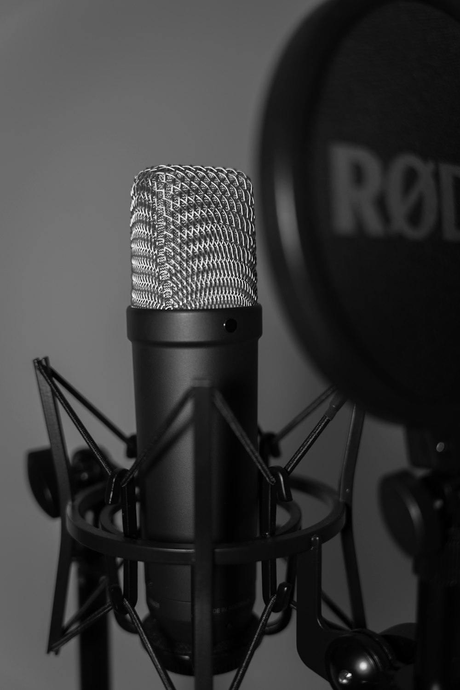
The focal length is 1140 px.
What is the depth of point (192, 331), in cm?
41.0
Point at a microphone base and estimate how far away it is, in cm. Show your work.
Pixel: (184, 651)
Edges: (151, 644), (246, 651)
Apparent size = sqrt((246 - 151)^2 + (651 - 644)^2) = 95 px
True size: about 3.6 cm
Distance = focal length * true size / apparent size = 1140 * 3.6 / 95 = 43.2 cm
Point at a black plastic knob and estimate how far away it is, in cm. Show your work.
Pixel: (411, 513)
Edges: (393, 474), (429, 553)
Apparent size = sqrt((429 - 393)^2 + (553 - 474)^2) = 87 px
True size: about 2.6 cm
Distance = focal length * true size / apparent size = 1140 * 2.6 / 87 = 34.1 cm
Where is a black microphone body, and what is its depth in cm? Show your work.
Pixel: (172, 462)
Edges: (191, 310), (191, 639)
Apparent size = 639 - 310 = 329 px
True size: about 12.1 cm
Distance = focal length * true size / apparent size = 1140 * 12.1 / 329 = 41.9 cm
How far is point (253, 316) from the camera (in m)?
0.425
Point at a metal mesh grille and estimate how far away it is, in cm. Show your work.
Pixel: (192, 238)
Edges: (186, 165), (198, 307)
Apparent size = sqrt((198 - 186)^2 + (307 - 165)^2) = 143 px
True size: about 5.3 cm
Distance = focal length * true size / apparent size = 1140 * 5.3 / 143 = 42.3 cm
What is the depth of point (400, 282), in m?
0.344
